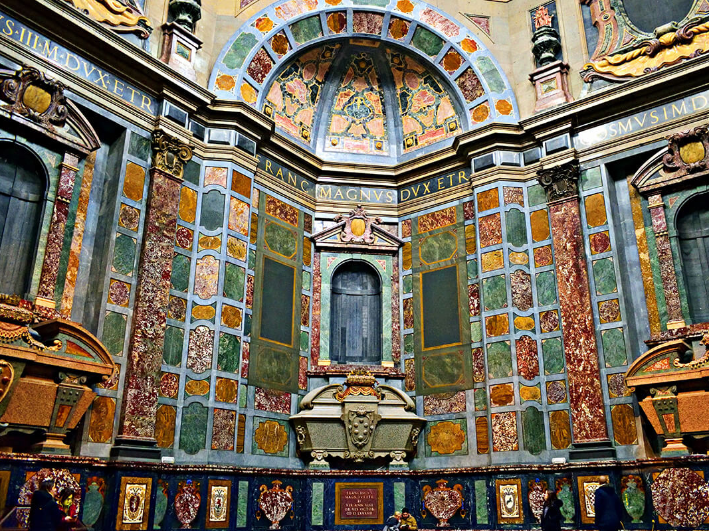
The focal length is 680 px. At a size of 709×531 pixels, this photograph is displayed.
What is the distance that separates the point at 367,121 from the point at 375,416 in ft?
26.3

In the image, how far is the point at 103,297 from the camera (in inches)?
483

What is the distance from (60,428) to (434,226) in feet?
31.0

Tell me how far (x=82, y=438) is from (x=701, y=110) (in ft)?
43.6

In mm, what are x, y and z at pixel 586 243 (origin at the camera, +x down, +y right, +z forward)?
(-462, 4963, 14392)

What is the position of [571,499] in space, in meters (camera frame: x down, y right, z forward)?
(4.41, 4.10, 12.68)

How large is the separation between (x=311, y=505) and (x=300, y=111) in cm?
957

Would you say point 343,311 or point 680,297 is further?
point 343,311

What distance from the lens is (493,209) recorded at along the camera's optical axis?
15394 millimetres

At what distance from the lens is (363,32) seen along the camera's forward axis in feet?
56.4

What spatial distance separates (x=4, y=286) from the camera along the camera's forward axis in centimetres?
1159

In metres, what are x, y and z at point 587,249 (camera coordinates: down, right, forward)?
(-0.35, 4.96, 14.35)

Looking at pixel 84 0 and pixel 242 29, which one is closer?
pixel 84 0

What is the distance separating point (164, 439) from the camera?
1239 cm

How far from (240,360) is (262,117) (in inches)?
215

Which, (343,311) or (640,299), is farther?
(343,311)

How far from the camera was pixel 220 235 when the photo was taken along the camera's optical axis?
14147 millimetres

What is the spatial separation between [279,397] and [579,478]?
20.7 ft

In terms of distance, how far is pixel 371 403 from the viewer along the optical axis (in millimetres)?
14925

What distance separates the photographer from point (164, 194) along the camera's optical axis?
1348cm

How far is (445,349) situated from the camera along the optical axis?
15466mm
